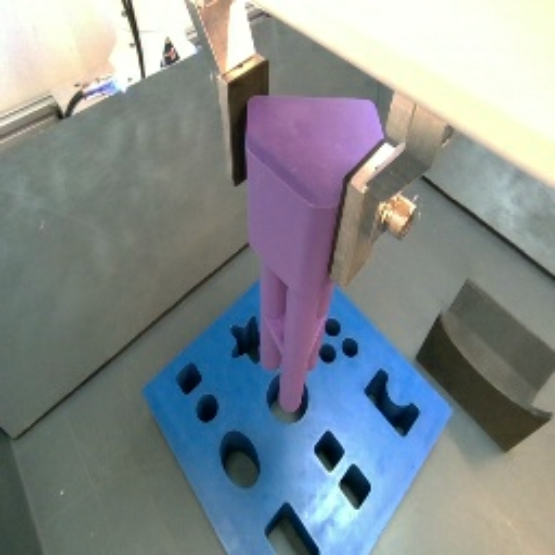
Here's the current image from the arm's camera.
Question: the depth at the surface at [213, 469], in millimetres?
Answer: 315 millimetres

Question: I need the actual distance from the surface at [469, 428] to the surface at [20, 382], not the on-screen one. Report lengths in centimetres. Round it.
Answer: 49 centimetres

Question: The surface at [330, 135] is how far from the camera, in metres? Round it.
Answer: 0.14 metres

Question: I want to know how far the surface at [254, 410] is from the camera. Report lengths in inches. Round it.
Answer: 13 inches

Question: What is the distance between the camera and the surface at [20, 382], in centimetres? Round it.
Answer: 35 centimetres

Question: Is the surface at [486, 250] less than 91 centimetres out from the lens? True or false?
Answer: true

